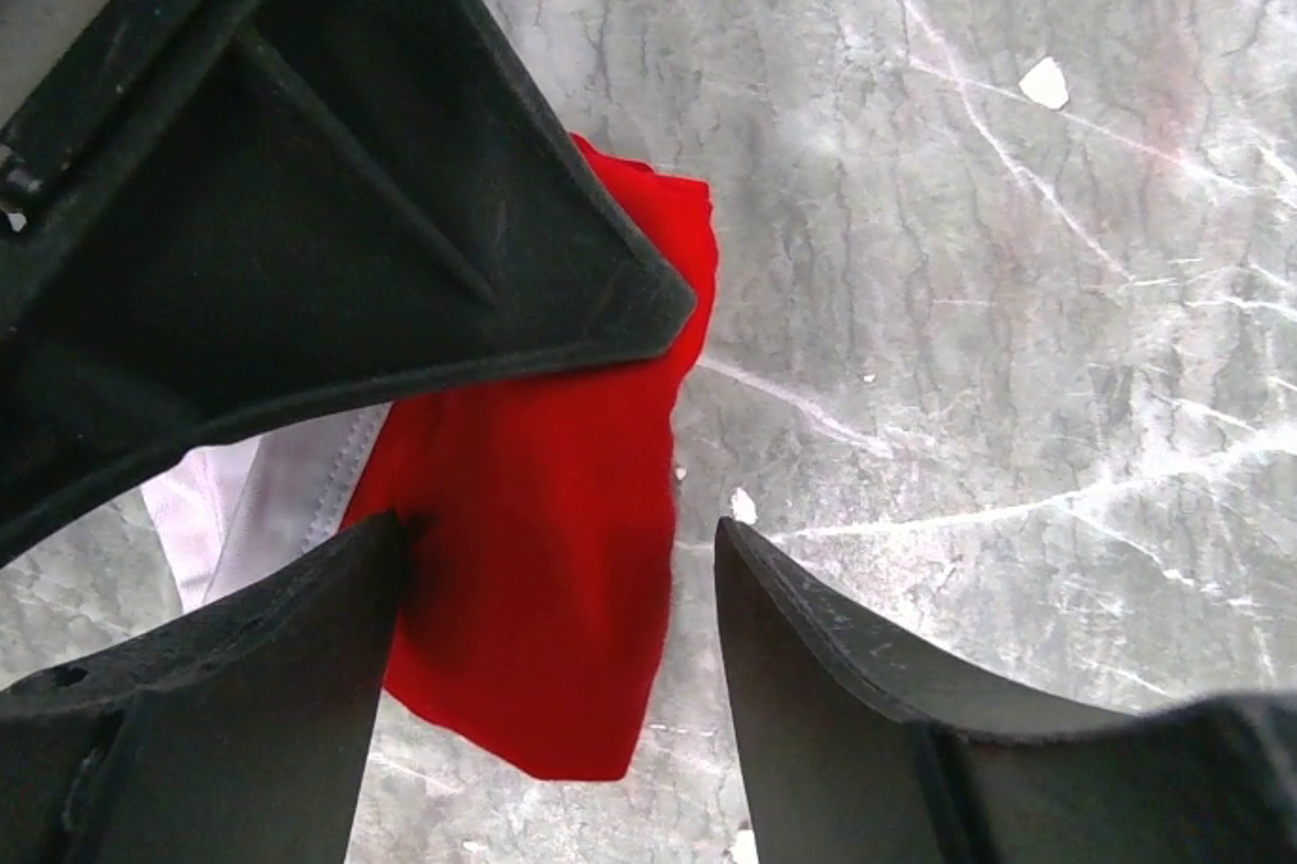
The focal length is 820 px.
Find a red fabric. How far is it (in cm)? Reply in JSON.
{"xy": [518, 467], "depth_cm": 13.7}
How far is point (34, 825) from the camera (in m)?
0.06
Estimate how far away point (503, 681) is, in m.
0.14
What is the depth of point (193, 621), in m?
0.09
